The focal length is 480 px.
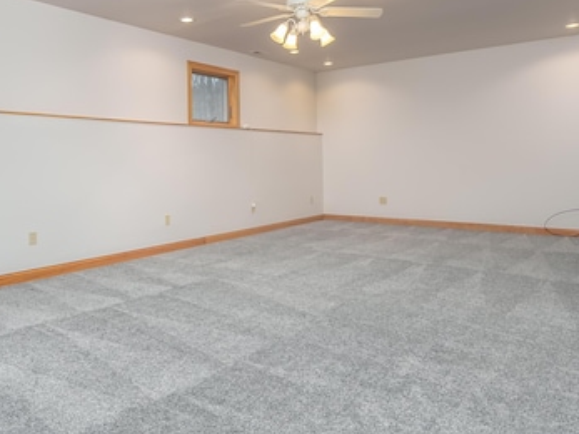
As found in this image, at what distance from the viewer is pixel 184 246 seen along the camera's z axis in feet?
18.3

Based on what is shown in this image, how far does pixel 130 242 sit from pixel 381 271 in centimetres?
254

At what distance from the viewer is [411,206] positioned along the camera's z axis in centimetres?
756

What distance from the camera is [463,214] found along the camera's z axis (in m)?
7.23

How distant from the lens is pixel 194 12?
4.45 m

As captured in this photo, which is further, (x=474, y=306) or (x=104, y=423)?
(x=474, y=306)

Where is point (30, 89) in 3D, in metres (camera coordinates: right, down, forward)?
(-2.34, -1.15, 3.94)

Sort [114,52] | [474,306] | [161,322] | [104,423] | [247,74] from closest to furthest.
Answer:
[104,423] → [161,322] → [474,306] → [114,52] → [247,74]

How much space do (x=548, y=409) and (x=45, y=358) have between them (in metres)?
2.33

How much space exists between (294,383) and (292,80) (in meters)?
5.84

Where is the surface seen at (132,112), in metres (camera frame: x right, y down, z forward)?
(-1.70, -1.13, 4.91)

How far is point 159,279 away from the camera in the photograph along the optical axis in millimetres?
4137

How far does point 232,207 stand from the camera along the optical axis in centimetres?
636

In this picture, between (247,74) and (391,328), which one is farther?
(247,74)

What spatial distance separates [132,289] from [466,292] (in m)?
2.57

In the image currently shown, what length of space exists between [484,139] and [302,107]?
2.62 metres

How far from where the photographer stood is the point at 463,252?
18.0 ft

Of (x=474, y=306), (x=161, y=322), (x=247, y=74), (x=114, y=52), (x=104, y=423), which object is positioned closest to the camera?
(x=104, y=423)

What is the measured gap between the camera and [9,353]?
252 cm

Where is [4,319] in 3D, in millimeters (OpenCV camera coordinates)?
(-1902, 682, 3037)

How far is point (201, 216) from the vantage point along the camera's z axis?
5.88m

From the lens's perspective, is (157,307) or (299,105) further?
(299,105)

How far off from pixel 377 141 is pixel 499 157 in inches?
66.3
